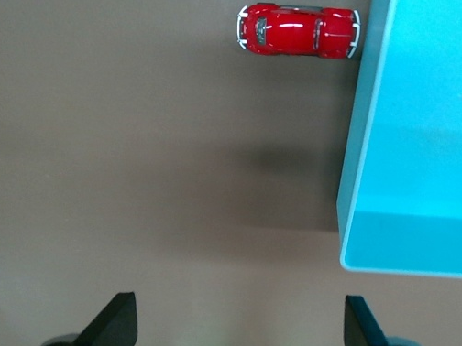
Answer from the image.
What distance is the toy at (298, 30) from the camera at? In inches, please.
~12.7in
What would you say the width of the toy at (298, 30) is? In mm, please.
~42mm
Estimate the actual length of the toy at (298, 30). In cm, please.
~11.7cm
